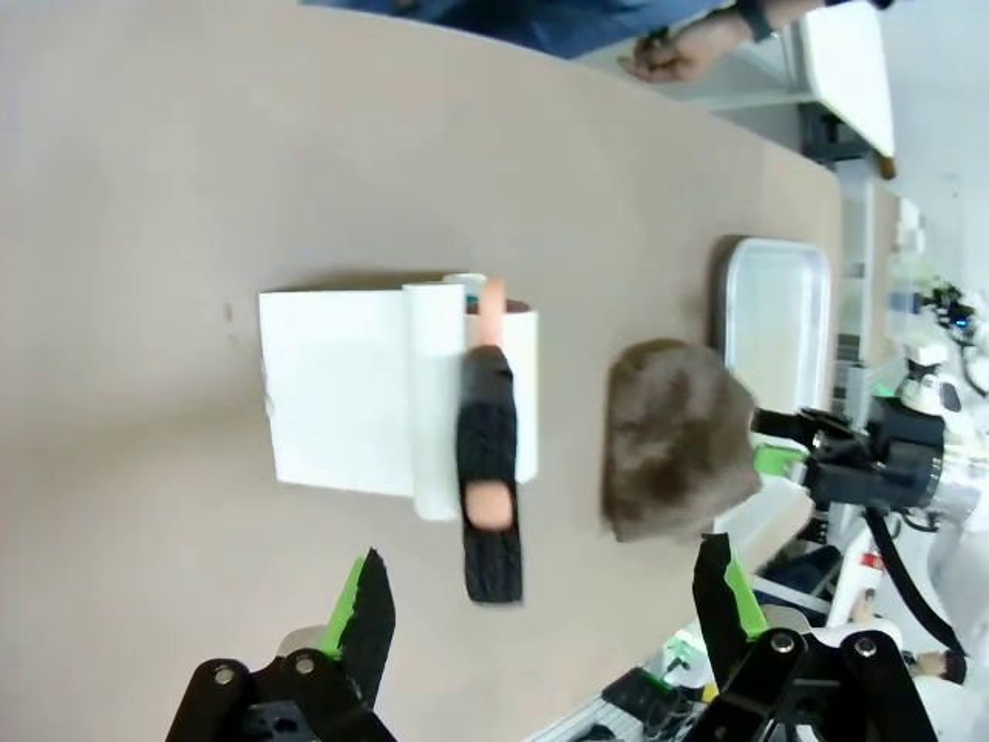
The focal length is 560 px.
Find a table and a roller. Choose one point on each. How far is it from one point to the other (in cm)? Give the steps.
Table: pixel (232, 155), depth ≈ 24.7 cm
Roller: pixel (486, 449), depth ≈ 18.3 cm
Offset across the image ≈ 18.8 cm
Depth offset = 24.7 − 18.3 = 6.4 cm
Total distance = √(offset across the image² + depth offset²) = √(18.8² + 6.4²) = 19.9 cm
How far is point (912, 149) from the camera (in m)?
2.509
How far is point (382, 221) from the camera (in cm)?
30.7
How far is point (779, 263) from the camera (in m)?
0.623
